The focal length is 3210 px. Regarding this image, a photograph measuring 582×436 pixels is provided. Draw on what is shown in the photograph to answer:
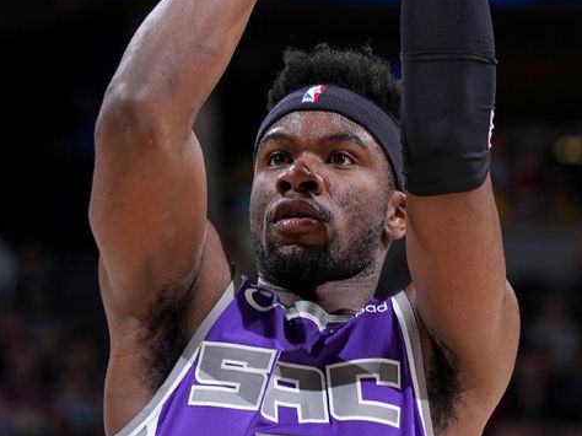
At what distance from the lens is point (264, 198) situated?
6027 millimetres

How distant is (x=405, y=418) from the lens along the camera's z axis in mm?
5664

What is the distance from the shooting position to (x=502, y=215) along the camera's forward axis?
3111 centimetres

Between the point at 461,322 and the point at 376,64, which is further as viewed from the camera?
the point at 376,64

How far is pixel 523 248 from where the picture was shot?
3113 centimetres

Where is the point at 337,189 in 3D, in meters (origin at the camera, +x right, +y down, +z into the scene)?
(0.09, -0.05, 6.00)

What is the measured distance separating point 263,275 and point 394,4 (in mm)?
24362

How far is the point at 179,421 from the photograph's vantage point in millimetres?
5527

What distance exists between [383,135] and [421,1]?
841 mm

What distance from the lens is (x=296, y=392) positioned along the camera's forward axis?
5.64 metres

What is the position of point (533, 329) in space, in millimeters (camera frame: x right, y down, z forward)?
(1996, 920, 26448)

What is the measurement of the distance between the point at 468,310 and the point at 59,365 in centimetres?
1816

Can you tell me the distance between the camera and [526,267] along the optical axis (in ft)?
101

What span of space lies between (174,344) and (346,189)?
54 cm

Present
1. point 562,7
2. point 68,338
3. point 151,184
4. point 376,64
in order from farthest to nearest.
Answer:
1. point 562,7
2. point 68,338
3. point 376,64
4. point 151,184

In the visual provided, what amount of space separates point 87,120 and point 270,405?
28019 millimetres

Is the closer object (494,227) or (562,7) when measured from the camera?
(494,227)

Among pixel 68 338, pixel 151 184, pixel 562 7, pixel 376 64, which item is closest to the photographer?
pixel 151 184

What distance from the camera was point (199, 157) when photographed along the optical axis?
548cm

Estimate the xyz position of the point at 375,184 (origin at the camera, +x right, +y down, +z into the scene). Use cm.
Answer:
(16, -6, 613)

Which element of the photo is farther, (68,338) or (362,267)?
(68,338)

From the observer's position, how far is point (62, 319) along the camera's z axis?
84.5 ft

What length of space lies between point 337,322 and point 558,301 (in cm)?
2049
